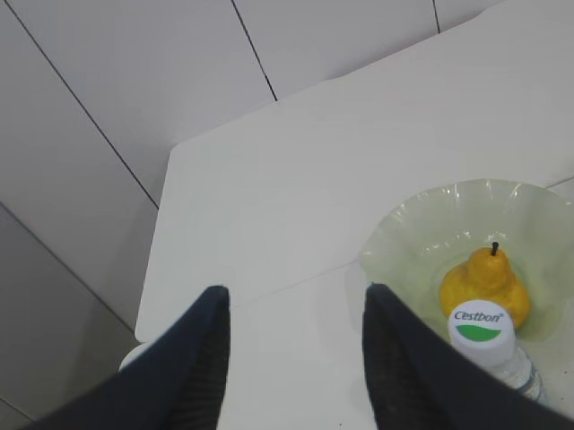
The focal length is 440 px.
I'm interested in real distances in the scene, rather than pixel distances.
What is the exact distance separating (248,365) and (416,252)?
0.752 feet

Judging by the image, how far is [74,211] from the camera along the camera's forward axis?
113.9 cm

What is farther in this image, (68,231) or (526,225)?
(68,231)

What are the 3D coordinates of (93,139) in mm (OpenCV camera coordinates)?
(-455, -145, 1042)

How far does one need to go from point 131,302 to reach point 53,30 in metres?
0.79

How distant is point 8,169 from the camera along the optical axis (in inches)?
41.28

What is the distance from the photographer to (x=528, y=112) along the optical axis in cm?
66.0

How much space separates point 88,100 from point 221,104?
29.2 centimetres

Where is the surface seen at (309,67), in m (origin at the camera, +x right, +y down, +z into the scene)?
(0.052, -0.310, 1.026)

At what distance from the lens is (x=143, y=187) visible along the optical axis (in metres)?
1.13

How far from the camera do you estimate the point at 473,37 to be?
923mm

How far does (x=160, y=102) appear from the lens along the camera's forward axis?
1.02 meters

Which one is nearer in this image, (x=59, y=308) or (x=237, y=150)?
(x=237, y=150)

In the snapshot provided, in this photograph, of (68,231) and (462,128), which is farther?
(68,231)

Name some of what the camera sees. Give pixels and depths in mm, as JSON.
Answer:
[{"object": "pear", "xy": [484, 283], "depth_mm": 381}]

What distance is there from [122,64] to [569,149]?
847 millimetres

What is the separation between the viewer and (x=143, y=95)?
100.2cm

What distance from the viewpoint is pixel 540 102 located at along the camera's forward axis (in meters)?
0.67
